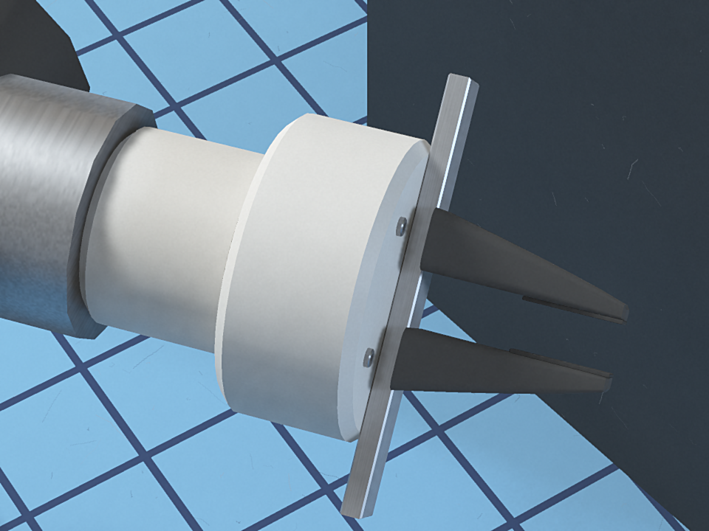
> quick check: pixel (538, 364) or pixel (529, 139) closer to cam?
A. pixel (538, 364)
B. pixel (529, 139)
A
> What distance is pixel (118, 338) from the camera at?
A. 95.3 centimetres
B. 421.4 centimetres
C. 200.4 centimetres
A
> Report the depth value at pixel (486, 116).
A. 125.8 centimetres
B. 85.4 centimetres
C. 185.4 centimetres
B
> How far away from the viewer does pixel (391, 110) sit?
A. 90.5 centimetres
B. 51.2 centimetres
A
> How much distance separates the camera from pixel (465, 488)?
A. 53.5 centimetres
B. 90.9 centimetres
B
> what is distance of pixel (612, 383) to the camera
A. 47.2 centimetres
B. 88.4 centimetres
B
